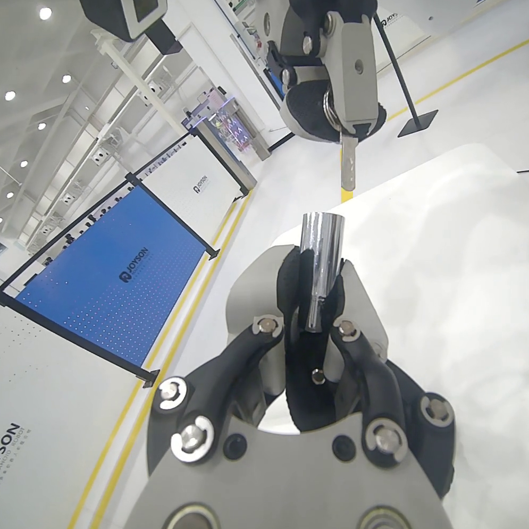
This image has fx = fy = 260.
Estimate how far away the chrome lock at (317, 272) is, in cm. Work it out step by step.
Physical size ≈ 5.1 cm
Opposite edges: (312, 332), (324, 212)
Size in the image = √((324 − 312)² + (332 − 212)²) = 121 px
Depth = focal length × physical size ÷ size in the image = 260 × 5.1 ÷ 121 = 11.0 cm
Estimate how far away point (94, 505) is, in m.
1.418
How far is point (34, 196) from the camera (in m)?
4.734
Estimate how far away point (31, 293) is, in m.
1.561
